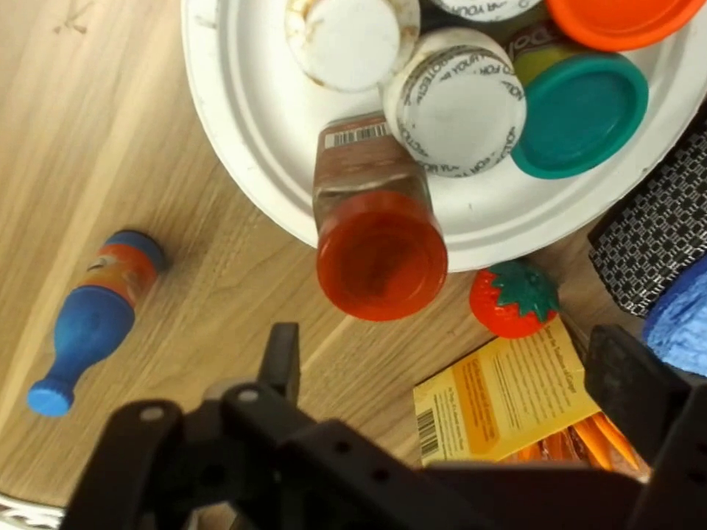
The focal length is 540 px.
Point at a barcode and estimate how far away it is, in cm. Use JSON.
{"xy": [372, 131], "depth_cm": 22.7}
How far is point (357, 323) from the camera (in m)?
0.337
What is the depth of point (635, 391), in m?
0.134
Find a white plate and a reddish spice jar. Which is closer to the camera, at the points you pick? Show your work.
White plate: pixel (506, 212), depth ≈ 27.8 cm
Reddish spice jar: pixel (381, 247), depth ≈ 17.2 cm
Depths: 17.2 < 27.8
Answer: reddish spice jar
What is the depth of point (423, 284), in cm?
17.8
